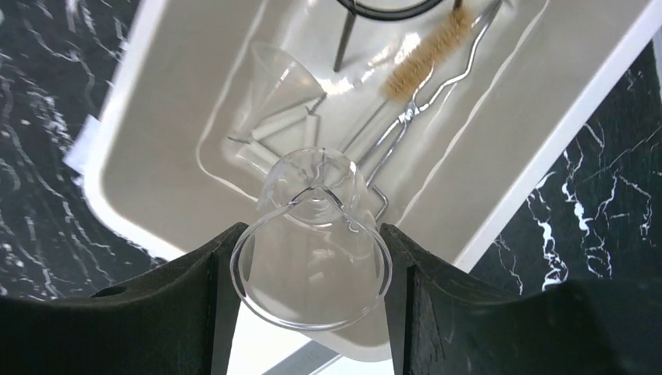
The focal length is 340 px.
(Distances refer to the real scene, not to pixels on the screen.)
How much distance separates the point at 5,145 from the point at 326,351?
39.3cm

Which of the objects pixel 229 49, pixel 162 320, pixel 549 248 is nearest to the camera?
pixel 162 320

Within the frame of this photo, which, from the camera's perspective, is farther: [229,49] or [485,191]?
[229,49]

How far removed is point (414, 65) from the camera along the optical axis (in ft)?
0.947

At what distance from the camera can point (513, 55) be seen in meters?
0.253

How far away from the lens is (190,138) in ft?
0.869

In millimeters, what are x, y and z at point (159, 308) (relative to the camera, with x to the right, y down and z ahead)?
(-34, 23, 66)

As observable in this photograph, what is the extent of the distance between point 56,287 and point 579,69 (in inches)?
20.42

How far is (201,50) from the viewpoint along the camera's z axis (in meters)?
0.209

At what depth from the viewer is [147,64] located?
6.78 inches

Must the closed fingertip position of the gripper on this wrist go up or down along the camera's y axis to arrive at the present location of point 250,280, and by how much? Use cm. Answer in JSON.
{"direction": "down", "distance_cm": 1.8}

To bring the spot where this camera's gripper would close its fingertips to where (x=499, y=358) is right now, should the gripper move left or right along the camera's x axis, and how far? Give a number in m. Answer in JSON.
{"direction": "right", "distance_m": 0.033}

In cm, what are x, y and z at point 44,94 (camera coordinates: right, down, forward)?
(-27.8, -9.3, 32.5)

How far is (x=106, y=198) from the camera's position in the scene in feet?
0.624

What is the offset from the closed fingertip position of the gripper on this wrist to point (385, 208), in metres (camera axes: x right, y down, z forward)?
(0.059, 0.000, 0.175)

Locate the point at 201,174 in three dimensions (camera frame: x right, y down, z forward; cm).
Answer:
(-10.9, -1.4, 28.1)

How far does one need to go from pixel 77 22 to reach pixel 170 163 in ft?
0.609

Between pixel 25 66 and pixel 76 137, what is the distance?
0.077m

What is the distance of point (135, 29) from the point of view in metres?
0.165

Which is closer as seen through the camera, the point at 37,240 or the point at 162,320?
the point at 162,320

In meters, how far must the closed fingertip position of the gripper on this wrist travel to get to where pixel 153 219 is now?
0.113

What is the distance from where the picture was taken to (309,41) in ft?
0.959

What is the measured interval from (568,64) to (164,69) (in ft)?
0.747

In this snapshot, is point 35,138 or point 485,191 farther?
point 35,138

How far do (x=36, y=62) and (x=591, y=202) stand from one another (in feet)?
1.774

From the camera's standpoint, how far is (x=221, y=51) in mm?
233

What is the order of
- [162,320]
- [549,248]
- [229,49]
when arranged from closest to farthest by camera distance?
1. [162,320]
2. [229,49]
3. [549,248]
